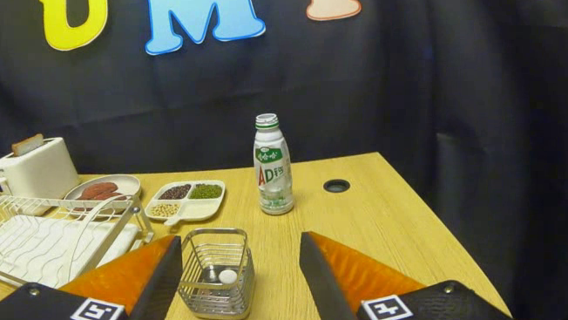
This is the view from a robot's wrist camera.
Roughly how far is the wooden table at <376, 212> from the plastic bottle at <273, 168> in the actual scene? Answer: ~7.7 inches
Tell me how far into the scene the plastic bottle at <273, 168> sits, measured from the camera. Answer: Estimated at 17.8 inches.
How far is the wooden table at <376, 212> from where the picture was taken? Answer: About 18.1 inches.
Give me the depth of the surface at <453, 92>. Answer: The camera is 25.9 inches from the surface at <453, 92>.
